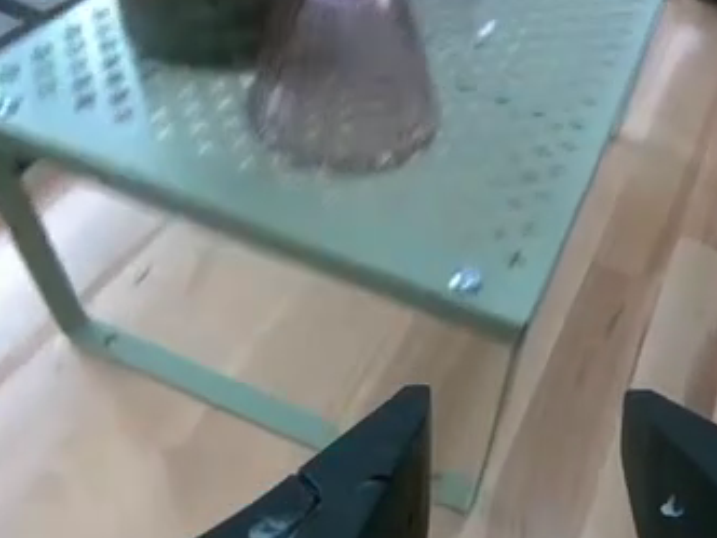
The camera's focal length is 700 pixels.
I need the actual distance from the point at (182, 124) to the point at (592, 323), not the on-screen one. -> 23.9 centimetres
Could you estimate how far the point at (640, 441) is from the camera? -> 9.0 centimetres
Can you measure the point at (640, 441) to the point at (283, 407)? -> 26.6 centimetres
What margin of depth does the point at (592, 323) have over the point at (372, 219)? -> 14.7 centimetres
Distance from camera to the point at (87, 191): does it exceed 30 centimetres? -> yes
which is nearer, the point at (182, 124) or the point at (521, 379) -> the point at (182, 124)
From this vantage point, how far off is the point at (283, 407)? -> 34.2 centimetres
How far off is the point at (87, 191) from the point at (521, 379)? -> 27.4 centimetres
